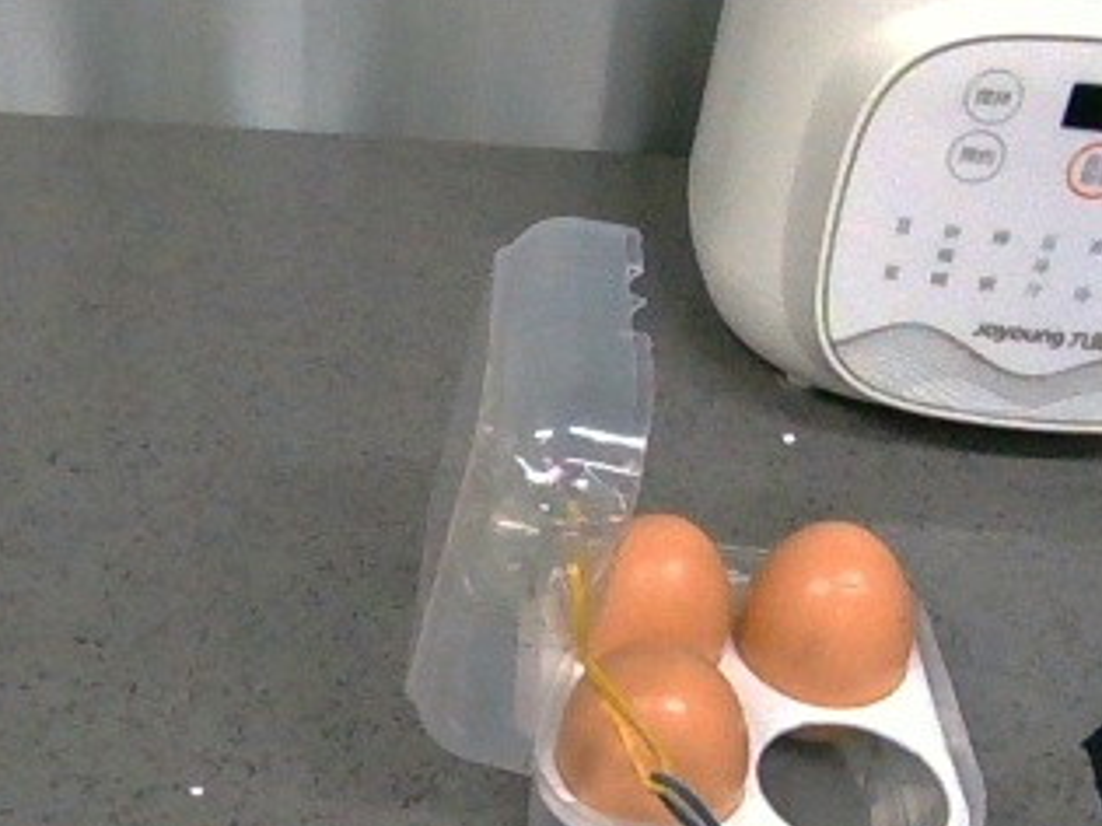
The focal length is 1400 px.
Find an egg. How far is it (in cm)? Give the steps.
Location: (823, 631)
Edges: (808, 700), (855, 527)
Size in the image = sqrt((855 - 808)^2 + (700 - 527)^2) = 179 px
Physical size: about 4.4 cm
Distance from the camera = focal length * physical size / size in the image = 1400 * 4.4 / 179 = 34.4 cm
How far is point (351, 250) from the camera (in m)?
0.617
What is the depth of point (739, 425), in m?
0.501
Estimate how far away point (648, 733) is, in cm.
28.4
